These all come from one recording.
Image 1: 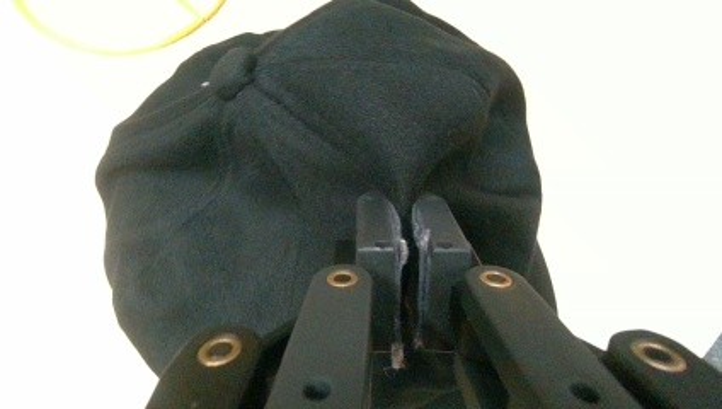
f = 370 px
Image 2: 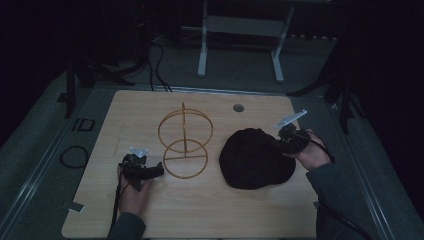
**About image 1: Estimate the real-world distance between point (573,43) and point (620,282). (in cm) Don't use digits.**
eighteen centimetres

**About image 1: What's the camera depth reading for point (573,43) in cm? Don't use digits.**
twenty-eight centimetres

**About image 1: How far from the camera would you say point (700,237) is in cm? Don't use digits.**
twenty-five centimetres

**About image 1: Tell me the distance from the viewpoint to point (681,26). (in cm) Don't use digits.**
twenty-nine centimetres

